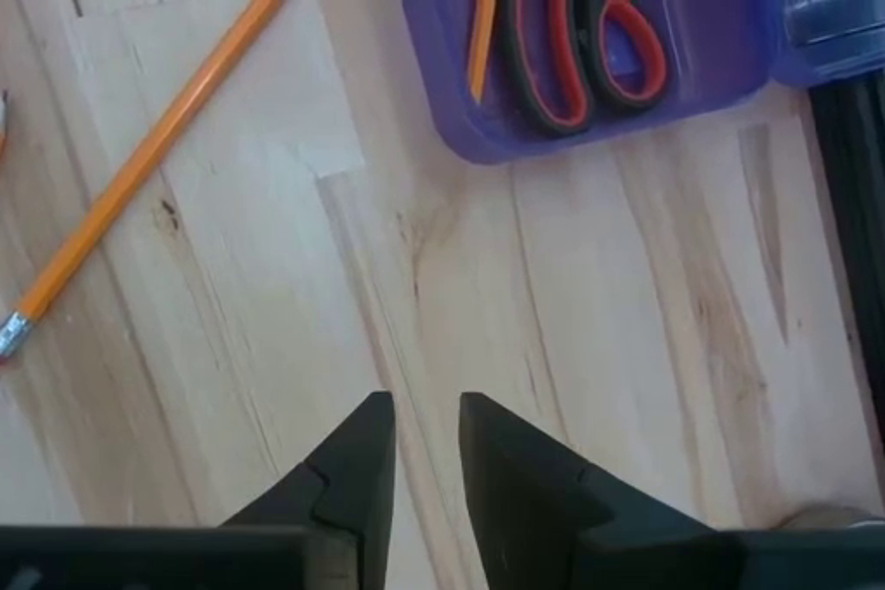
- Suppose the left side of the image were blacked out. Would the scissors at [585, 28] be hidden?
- no
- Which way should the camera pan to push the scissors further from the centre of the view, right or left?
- left
